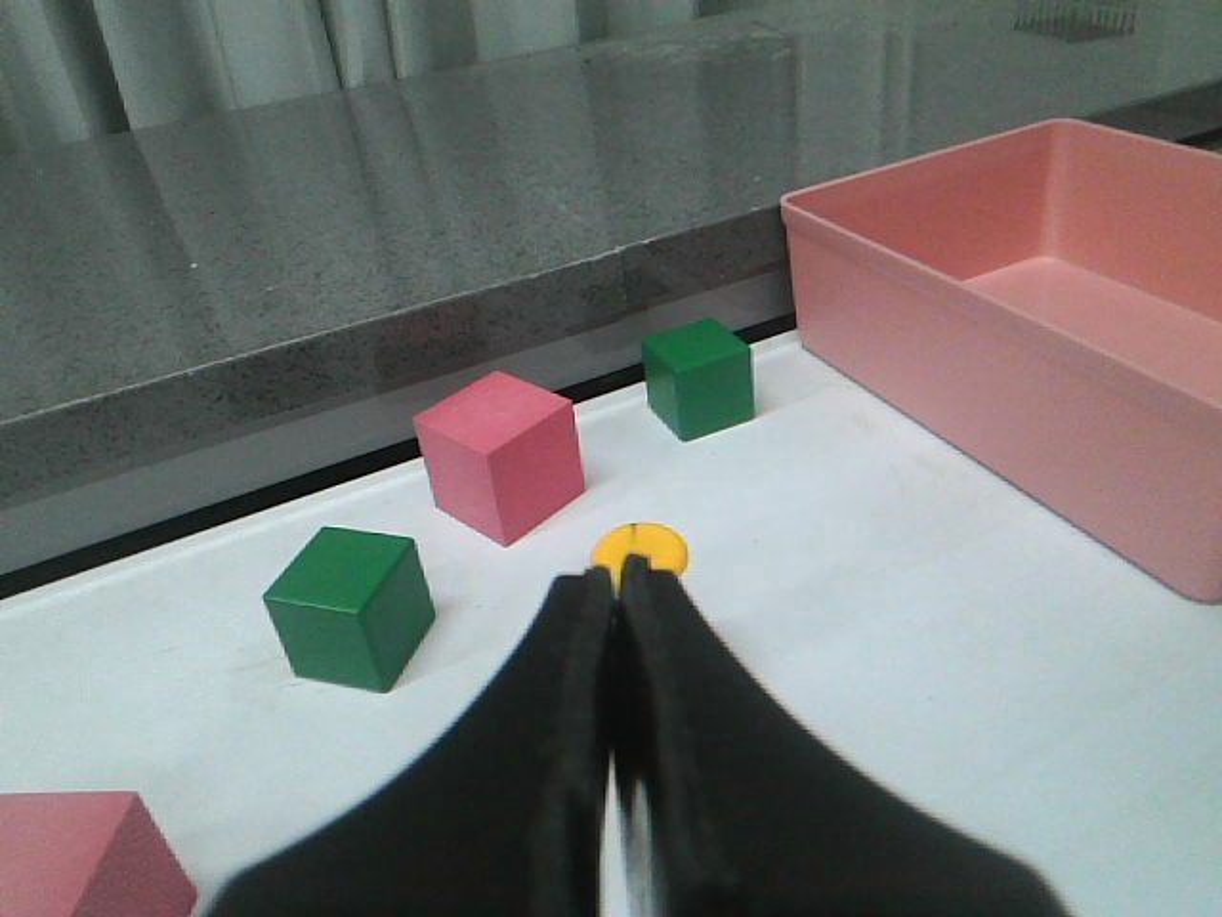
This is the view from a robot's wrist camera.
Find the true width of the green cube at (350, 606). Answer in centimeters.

7.6 centimeters.

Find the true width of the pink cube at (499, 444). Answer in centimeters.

9.0 centimeters.

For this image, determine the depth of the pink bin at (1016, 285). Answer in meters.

0.649 meters.

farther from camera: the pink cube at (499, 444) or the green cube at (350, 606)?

The pink cube.

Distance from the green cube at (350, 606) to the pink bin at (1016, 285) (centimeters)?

49.6 centimeters.

